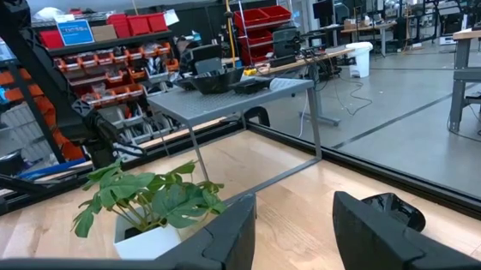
Input: Which side of the image is free of the white pot @ (147, 245), left or right?
Output: right
Input: Which way must the camera pan, left or right, for the white pot @ (147, 245) to leave the frame without ever passing the middle?
Output: right
